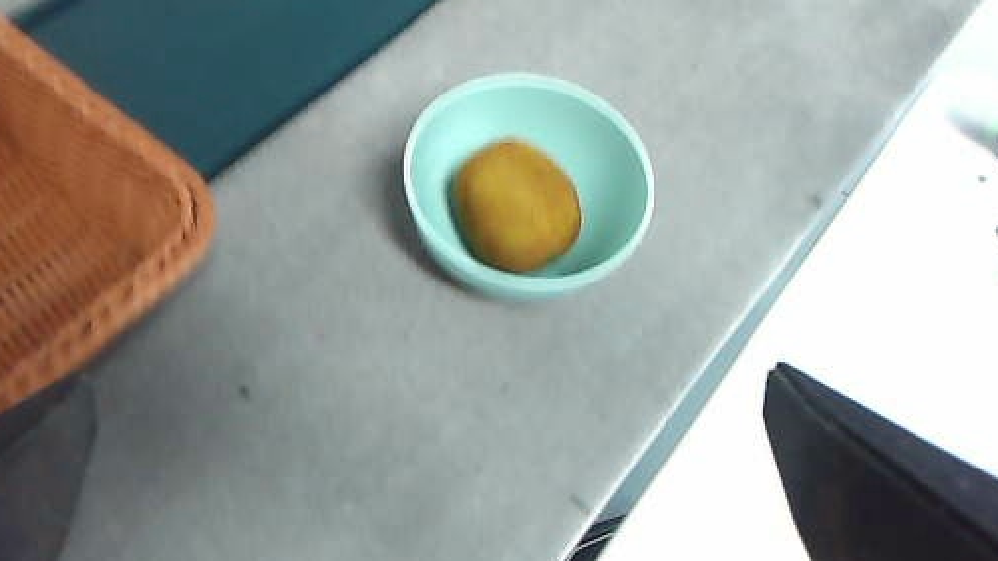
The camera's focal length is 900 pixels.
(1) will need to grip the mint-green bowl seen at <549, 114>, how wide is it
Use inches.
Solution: Something like 4.7 in.
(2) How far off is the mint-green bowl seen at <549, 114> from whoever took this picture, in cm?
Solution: That's 47.3 cm.
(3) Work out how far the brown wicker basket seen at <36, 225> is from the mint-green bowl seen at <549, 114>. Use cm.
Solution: That's roughly 26.4 cm.
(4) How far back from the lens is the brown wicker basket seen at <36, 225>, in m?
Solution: Its depth is about 0.446 m.
